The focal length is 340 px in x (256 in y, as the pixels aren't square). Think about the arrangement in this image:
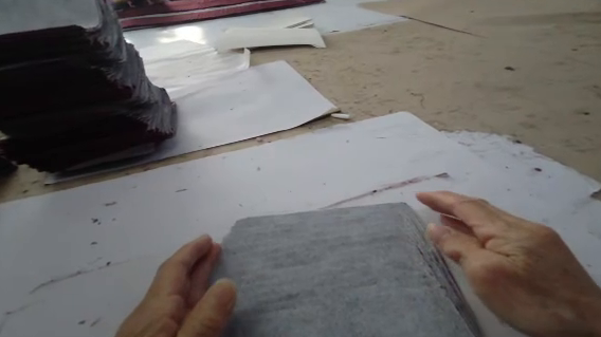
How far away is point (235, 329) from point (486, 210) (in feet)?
0.599

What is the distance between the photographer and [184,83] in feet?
1.970

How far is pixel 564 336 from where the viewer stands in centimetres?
17.6

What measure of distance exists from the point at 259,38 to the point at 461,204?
0.691m

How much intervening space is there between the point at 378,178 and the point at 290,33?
59.7 cm

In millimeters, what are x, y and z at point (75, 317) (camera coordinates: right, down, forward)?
(-162, 140, 261)

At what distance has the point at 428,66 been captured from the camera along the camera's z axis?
1.840 feet

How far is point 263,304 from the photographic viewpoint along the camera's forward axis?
0.240 meters

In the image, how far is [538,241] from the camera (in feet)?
0.638

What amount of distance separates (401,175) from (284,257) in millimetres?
155

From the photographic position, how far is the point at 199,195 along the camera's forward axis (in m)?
0.359

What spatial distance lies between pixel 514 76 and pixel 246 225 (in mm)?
483

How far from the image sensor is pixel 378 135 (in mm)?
408

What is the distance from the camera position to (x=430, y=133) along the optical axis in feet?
1.311

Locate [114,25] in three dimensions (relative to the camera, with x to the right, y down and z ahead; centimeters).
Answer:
(-19.5, -19.9, 32.5)

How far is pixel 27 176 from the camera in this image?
1.373ft

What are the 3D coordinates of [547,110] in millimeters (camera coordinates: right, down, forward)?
(300, -97, 415)
